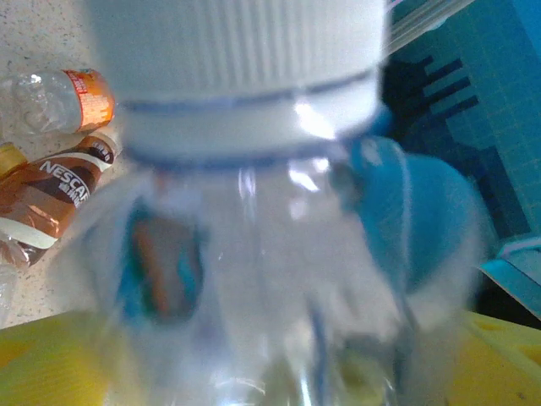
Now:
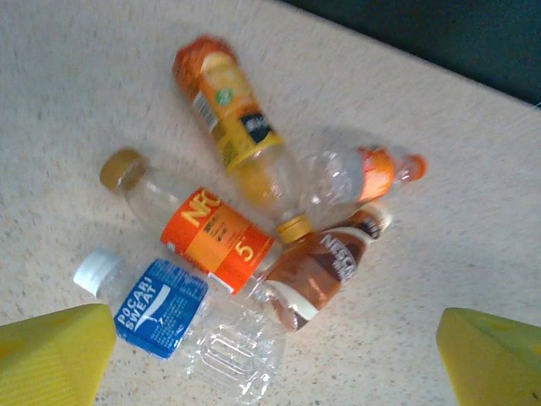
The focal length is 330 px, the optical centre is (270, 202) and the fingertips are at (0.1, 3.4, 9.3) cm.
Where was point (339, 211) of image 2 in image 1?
[59, 138]
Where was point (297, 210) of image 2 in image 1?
[1, 140]
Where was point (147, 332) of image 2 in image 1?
out of view
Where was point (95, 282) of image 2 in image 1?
out of view
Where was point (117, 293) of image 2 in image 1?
out of view
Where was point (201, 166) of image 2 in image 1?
out of view
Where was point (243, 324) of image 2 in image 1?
out of view
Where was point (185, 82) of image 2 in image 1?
out of view
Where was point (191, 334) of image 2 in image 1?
out of view
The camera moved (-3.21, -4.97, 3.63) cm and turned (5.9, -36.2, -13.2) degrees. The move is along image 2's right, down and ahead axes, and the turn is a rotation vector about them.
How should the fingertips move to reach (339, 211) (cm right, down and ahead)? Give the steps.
Same point in image 1: (59, 138)
Lens distortion: small
Without the rotation = (59, 138) rotated by (-5.9, 36.2, 13.2) degrees = (303, 163)
Parallax in y = 163 - 211 = -48 px
Pixels from centre = 163 - 202 = -39 px
Depth = (focal length * move down - pixels from centre * move ahead) / parallax = (330 * (-4.97) - (-39) * 3.63) / (-48) = (-1640.1 - (-141.57)) / (-48) = -1498.53 / (-48) = 31.2 cm
Right of the camera = (x - centre x) * depth / focal length = (339 - 270) * 31.2 / 330 = 6.5 cm
Down from the camera = (y - centre y) * depth / focal length = (211 - 202) * 31.2 / 330 = 0.9 cm
From the fingertips = (right, down, depth) - fingertips = (6.5, 0.9, 31.2) - (0.1, 3.4, 9.3) = (6.4, -2.5, 21.9) cm
Is that point where the fingertips would close? no
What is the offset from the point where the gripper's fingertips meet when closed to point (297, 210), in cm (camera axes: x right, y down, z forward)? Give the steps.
Same point in image 1: (1, 140)
Lens distortion: small
Without the rotation = (1, 140) rotated by (-5.9, 36.2, 13.2) degrees = (265, 160)
Parallax in y = 160 - 210 = -50 px
Pixels from centre = 160 - 202 = -42 px
Depth = (focal length * move down - pixels from centre * move ahead) / parallax = (330 * (-4.97) - (-42) * 3.63) / (-50) = (-1640.1 - (-152.46)) / (-50) = -1487.64 / (-50) = 29.8 cm
Right of the camera = (x - centre x) * depth / focal length = (297 - 270) * 29.8 / 330 = 2.4 cm
Down from the camera = (y - centre y) * depth / focal length = (210 - 202) * 29.8 / 330 = 0.7 cm
From the fingertips = (right, down, depth) - fingertips = (2.4, 0.7, 29.8) - (0.1, 3.4, 9.3) = (2.3, -2.7, 20.5) cm
Is that point where the fingertips would close? no
